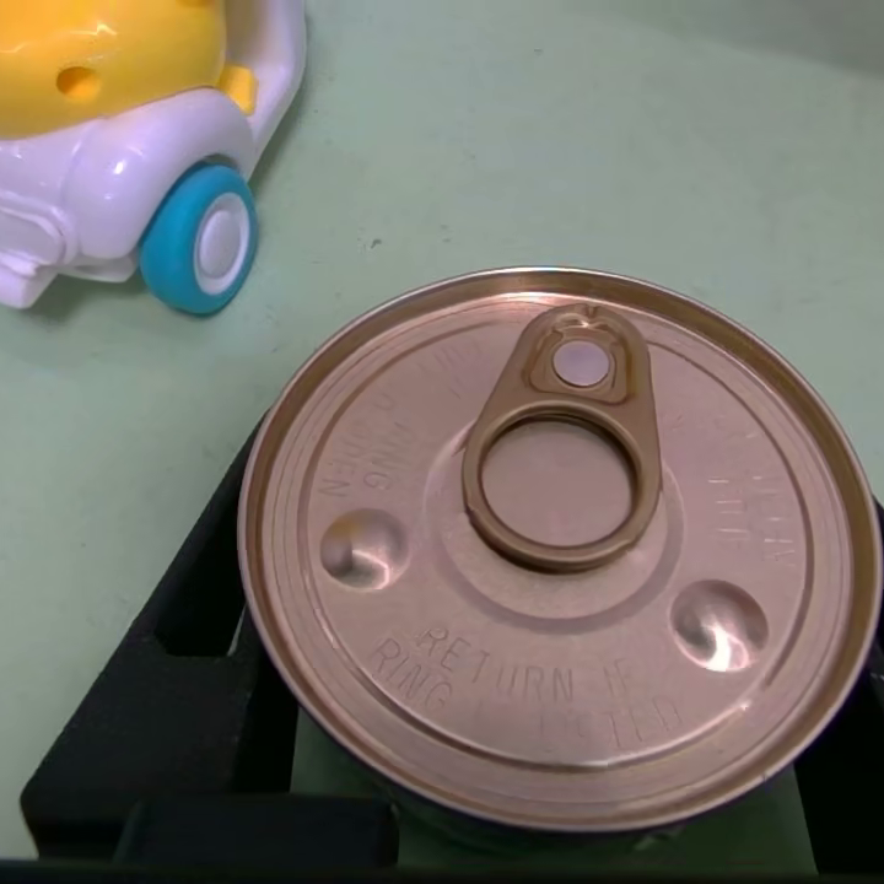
[request] narrower than 170 mm, the gold-lidded tin? (yes/no)
[reply] Yes.
